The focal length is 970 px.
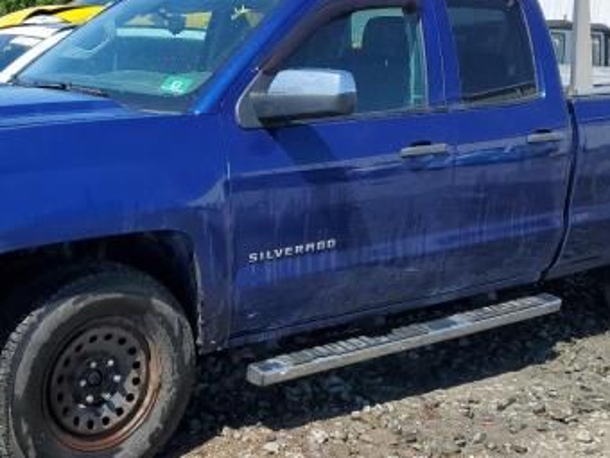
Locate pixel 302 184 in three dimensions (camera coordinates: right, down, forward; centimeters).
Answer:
(-1, -18, 391)

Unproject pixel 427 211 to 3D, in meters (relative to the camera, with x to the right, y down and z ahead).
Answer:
(0.55, -0.08, 4.41)

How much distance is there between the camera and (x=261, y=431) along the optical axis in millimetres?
4241

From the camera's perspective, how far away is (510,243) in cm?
487

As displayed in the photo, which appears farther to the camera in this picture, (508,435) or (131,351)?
(508,435)

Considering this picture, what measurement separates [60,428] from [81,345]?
1.05 feet

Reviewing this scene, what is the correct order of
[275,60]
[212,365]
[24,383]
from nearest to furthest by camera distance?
[24,383] < [275,60] < [212,365]

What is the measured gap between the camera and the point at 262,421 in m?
4.35

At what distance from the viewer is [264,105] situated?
3.77m

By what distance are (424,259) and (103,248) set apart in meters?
1.54

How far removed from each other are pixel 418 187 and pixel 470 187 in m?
0.34

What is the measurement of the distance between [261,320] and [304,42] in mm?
1160

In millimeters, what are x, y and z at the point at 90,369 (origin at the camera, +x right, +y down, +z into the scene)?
(-801, 522, 3577)

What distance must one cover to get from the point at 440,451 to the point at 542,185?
59.0 inches

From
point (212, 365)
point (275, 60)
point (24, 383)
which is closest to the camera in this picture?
point (24, 383)

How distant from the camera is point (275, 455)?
159 inches

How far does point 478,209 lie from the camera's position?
15.2 ft

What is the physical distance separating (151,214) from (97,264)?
11.2 inches

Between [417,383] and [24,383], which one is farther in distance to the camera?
[417,383]

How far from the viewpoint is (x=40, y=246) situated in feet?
10.9

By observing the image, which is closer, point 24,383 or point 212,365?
point 24,383

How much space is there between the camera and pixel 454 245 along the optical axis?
4.59 meters

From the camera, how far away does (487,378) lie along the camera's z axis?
5088mm
